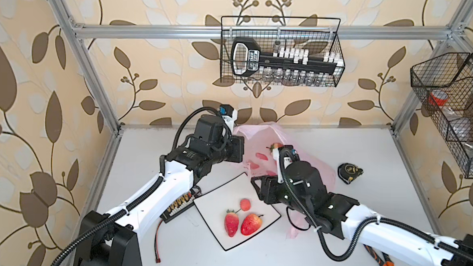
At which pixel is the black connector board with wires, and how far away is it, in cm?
(186, 202), 99.7 cm
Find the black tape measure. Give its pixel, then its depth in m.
(347, 172), 1.045 m
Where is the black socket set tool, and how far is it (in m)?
(247, 56), 0.856 m
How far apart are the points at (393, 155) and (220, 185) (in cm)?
67.9
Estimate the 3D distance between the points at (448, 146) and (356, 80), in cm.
43.5
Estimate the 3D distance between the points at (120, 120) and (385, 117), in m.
1.115
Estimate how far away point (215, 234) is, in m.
0.919
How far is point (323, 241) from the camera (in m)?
0.580
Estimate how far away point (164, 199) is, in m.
0.535
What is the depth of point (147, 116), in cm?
124.1
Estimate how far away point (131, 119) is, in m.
1.248
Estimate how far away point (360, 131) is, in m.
1.235
